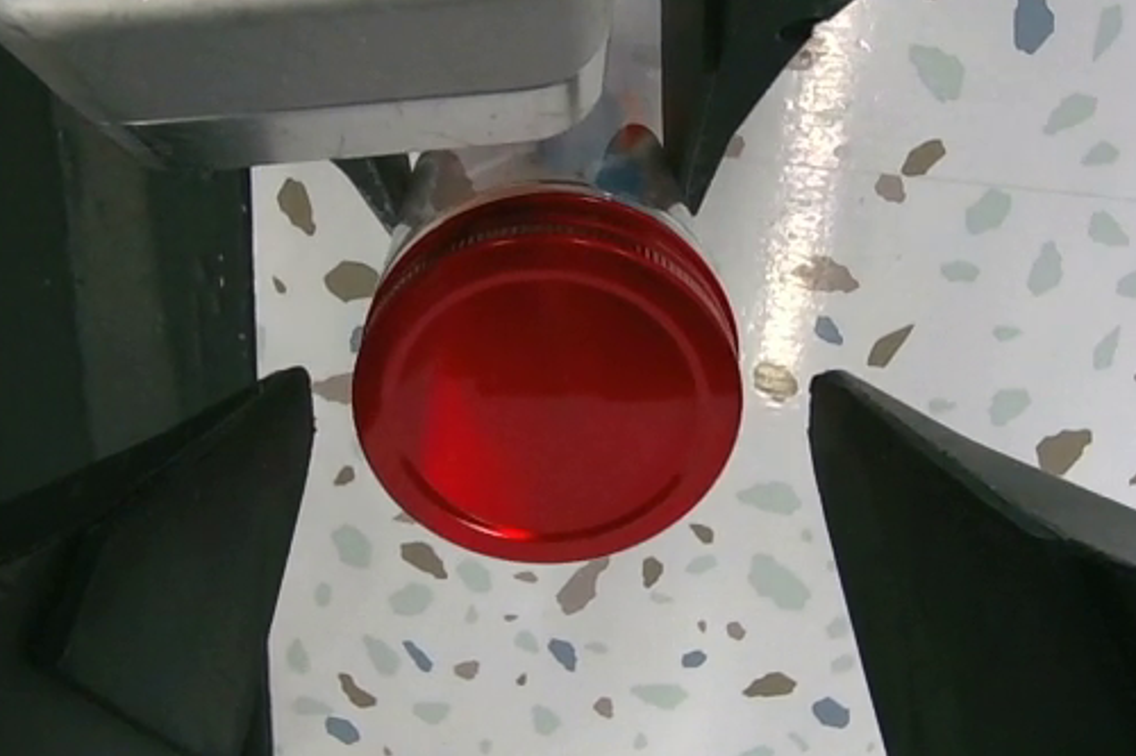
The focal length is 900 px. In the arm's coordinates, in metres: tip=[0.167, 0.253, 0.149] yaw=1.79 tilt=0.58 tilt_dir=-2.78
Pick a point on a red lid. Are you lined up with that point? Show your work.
Red lid: at (544, 393)
Where the gripper would land: (557, 391)
Gap right in the image ≈ -0.001 m
Gap up in the image ≈ 0.003 m
Image right, in the arm's axes = (cos(yaw), sin(yaw)) = (cos(1.79), sin(1.79)) = (-0.217, 0.976)
Image up, in the arm's axes = (-sin(yaw), cos(yaw)) = (-0.976, -0.217)
Move = gap right × image right + gap up × image up = -0.001 × (-0.217, 0.976) + 0.003 × (-0.976, -0.217) = (-0.003, -0.002) m
Goal = tip + move = (0.167, 0.253) + (-0.003, -0.002) = (0.164, 0.251) m
Length of the move = √((-0.003)² + (-0.002)²) = 0.004 m
Lined up (within 0.02 m)? 0.004 < 0.02, so yes
